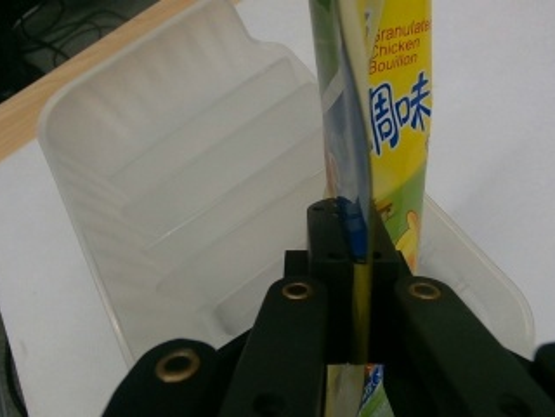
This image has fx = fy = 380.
Please estimate how far the spot at (x=231, y=313) lies from the spot at (x=167, y=79). (in centimetres)
14.7 centimeters
Estimate depth: the spot at (x=167, y=79). (in centimetres)
23.1 centimeters
At what distance from the camera does the spot at (x=474, y=169) appear in centimetres?
23.1 centimeters
Which lies at the greater depth: the spot at (x=472, y=181) or the spot at (x=441, y=23)?
the spot at (x=441, y=23)
Between the spot at (x=231, y=313) and the spot at (x=458, y=324), what's closest to the camera?
the spot at (x=458, y=324)
Let me check the distance from the spot at (x=458, y=324) to the spot at (x=474, y=169). (in centimetres)
19.9 centimeters
How far is the spot at (x=193, y=28) from me, looking through this camera in centimetres?
21.7 centimeters
Can you estimate how far the spot at (x=472, y=181) is from the spot at (x=193, y=28) in centimetres?
19.1 centimeters
